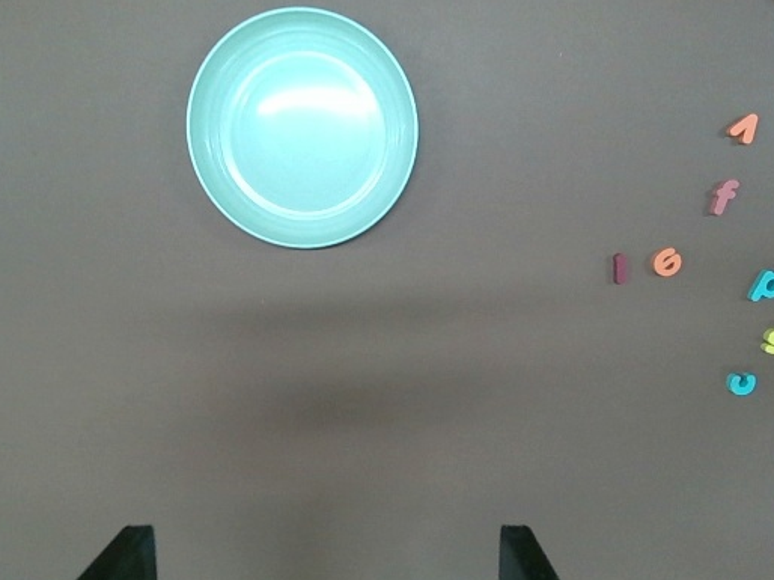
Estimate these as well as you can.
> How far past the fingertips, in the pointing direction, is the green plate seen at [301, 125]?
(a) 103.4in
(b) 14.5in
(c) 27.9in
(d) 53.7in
b
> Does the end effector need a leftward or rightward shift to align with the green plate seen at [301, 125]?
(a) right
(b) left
b
